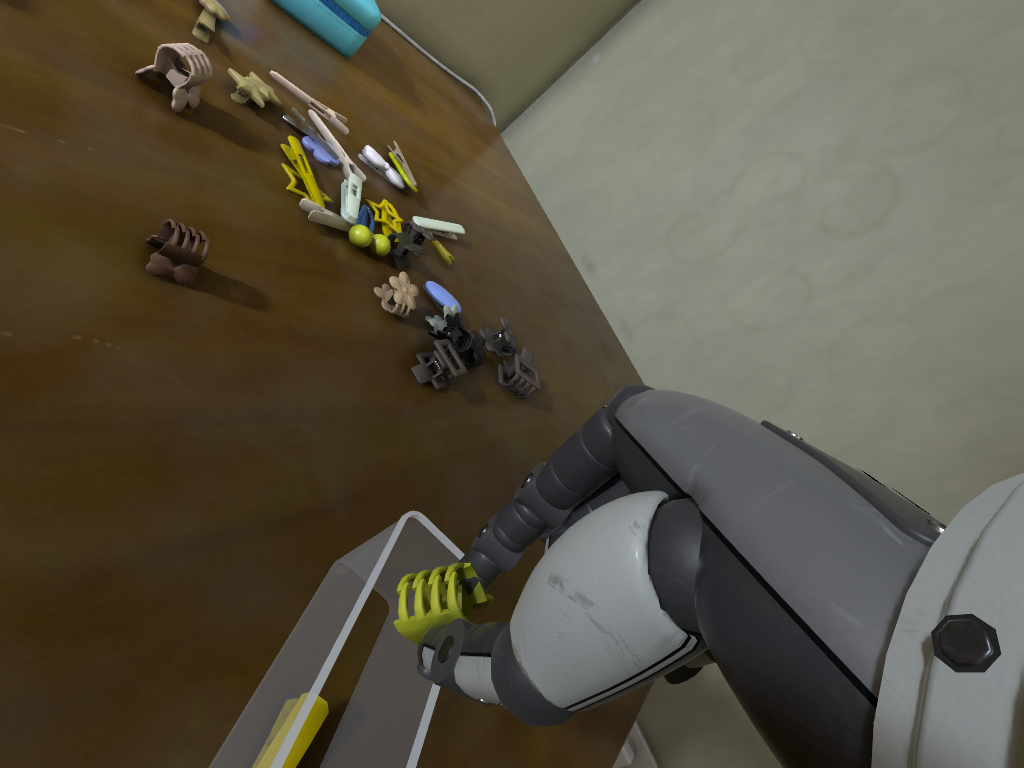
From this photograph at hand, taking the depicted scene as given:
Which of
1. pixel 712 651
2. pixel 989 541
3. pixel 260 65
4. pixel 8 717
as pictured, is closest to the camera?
pixel 989 541

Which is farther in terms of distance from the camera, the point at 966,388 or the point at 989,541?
the point at 966,388

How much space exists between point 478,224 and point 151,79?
0.291m

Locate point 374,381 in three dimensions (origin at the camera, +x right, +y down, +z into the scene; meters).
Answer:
(-0.070, -0.001, 0.266)

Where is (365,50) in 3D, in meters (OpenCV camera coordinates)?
(-0.143, -0.326, 0.513)

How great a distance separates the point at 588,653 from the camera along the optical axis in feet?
0.253

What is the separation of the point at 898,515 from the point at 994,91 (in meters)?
0.794

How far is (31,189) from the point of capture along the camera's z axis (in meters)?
0.178

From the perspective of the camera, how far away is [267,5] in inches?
15.53

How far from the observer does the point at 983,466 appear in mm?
592

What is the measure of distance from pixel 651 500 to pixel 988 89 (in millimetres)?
796

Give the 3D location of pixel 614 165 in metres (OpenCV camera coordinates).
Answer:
(0.155, -0.331, 0.795)

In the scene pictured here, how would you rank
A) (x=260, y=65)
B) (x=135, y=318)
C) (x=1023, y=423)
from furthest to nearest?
1. (x=1023, y=423)
2. (x=260, y=65)
3. (x=135, y=318)

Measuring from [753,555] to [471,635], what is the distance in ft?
0.230

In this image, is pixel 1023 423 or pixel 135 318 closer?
pixel 135 318

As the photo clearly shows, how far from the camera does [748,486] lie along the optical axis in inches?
2.73

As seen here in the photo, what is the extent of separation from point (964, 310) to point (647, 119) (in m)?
0.472

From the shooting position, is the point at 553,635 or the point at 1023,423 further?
the point at 1023,423

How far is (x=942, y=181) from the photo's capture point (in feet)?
1.987

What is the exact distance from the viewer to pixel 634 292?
2.571 feet

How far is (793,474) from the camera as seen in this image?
6.8cm

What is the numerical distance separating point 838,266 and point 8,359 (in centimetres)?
76.3

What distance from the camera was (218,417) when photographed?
18.8 cm
